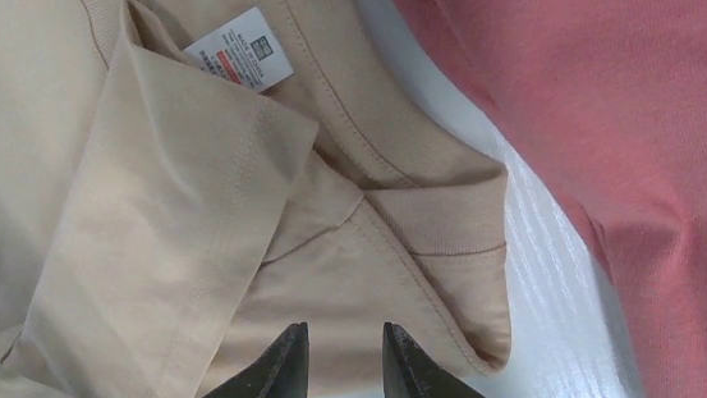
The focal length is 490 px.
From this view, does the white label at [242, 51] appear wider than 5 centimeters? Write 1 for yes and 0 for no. 0
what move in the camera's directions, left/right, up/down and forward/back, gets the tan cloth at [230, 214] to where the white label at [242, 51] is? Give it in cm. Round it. 1 centimeter to the right; 6 centimeters up; 2 centimeters back
